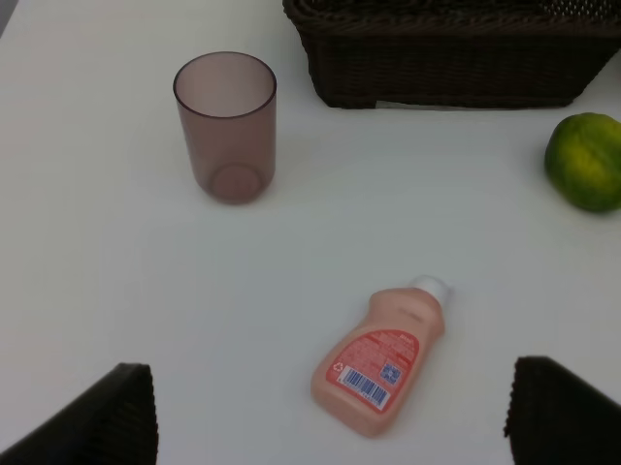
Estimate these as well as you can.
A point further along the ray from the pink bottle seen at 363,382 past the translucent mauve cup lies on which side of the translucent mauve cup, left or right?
left

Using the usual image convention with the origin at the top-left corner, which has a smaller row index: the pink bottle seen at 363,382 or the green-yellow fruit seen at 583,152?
the green-yellow fruit

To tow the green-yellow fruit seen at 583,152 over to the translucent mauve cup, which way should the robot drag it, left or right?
left

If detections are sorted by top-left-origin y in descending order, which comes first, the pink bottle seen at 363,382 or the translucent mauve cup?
the pink bottle

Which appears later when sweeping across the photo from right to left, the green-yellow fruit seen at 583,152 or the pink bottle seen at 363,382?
the pink bottle

